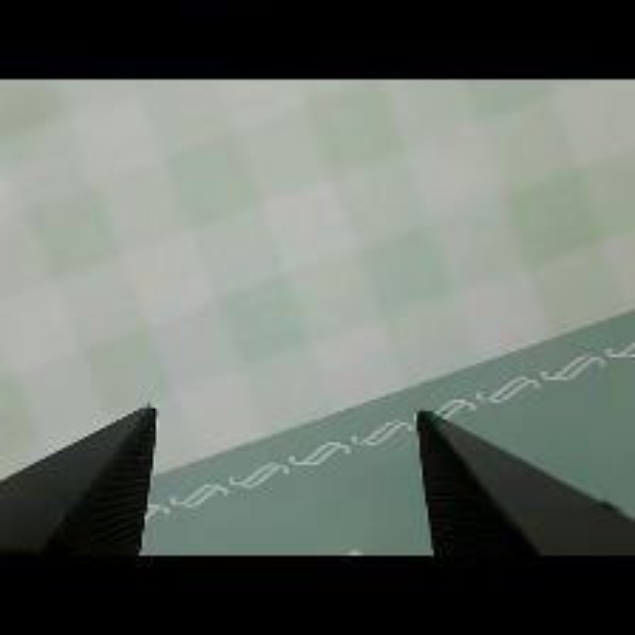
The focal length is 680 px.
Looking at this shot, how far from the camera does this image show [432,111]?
1.133 feet

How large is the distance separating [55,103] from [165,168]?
0.217 ft

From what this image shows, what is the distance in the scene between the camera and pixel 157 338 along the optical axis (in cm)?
36.3

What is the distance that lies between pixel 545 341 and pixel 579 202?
73mm

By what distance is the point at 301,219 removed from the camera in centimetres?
35.3

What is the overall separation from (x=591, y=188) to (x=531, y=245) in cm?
4.1

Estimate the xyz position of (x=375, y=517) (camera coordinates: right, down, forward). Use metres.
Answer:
(0.043, 0.102, 0.366)

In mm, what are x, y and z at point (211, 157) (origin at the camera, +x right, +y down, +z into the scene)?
(-44, -89, 352)

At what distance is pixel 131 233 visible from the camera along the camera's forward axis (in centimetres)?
35.8

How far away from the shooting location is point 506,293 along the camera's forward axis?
1.157 ft

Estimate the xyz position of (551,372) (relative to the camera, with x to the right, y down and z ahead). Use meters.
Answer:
(0.134, 0.023, 0.356)

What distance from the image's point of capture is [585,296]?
1.153 feet

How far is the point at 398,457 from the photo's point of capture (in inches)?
14.29

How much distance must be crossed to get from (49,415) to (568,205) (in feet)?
0.966

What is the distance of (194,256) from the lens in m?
0.358

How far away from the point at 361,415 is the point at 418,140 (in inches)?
5.73

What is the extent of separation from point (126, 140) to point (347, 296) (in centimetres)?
14.1

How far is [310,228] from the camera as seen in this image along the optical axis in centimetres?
35.4
